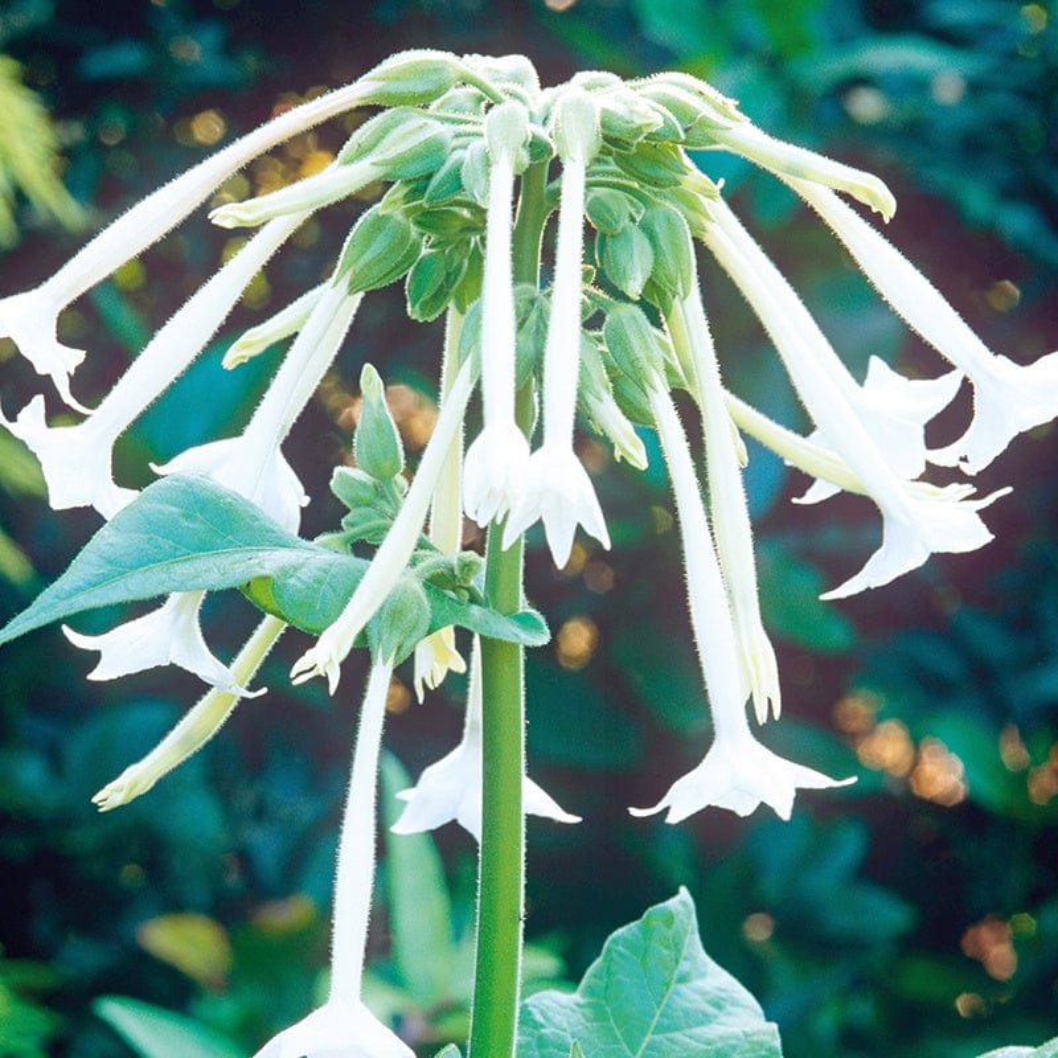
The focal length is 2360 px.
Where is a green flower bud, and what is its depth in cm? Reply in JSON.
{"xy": [377, 431], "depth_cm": 39.5}
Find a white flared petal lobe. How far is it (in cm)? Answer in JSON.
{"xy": [739, 782], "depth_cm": 39.4}
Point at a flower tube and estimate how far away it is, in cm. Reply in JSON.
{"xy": [562, 355], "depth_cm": 36.3}
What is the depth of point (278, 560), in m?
0.36
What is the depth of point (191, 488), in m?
0.36
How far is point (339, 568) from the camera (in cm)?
36.7
